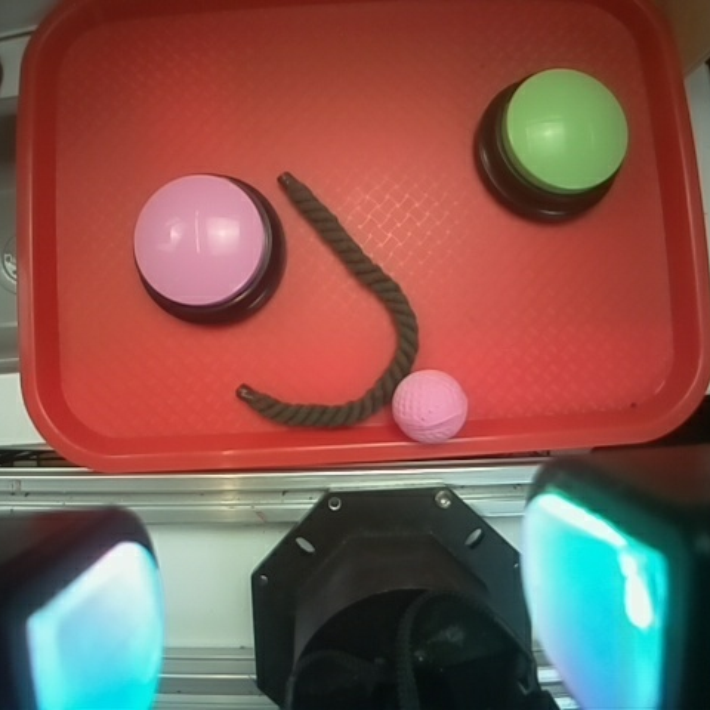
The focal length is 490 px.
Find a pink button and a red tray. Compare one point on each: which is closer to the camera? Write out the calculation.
Pink button: at (201, 241), depth ≈ 25.5 cm
Red tray: at (342, 120), depth ≈ 29.5 cm
Depths: 25.5 < 29.5
Closer: pink button
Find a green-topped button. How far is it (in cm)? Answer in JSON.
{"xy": [565, 132], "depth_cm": 25.8}
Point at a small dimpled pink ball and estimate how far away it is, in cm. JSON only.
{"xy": [432, 406], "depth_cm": 26.2}
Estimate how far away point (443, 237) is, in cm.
29.3
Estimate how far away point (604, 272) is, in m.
0.292
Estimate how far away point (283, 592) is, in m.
0.265
